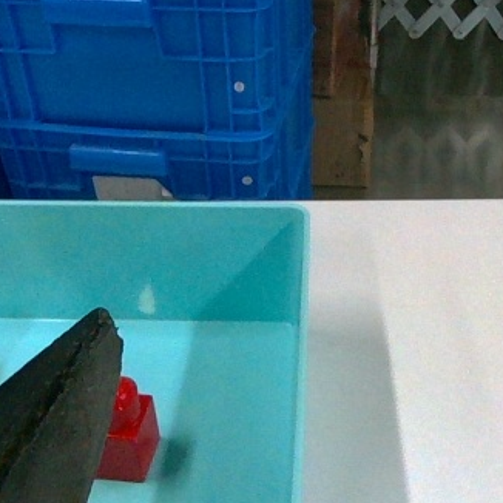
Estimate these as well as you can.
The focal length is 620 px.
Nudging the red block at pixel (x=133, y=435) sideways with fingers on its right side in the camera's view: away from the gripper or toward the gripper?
Away from the gripper
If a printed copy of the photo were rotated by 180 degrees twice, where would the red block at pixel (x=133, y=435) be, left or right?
Left
